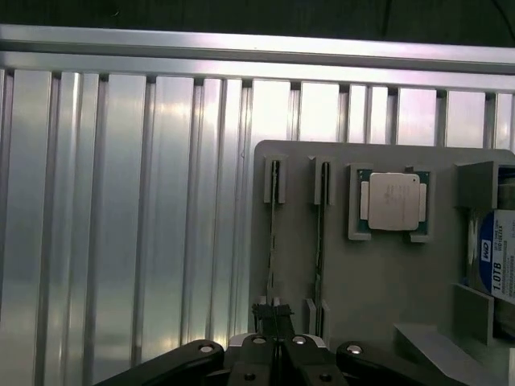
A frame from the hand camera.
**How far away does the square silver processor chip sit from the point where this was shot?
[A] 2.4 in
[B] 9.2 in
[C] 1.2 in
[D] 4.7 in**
[B]

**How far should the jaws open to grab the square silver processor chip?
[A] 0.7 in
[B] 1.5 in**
[B]

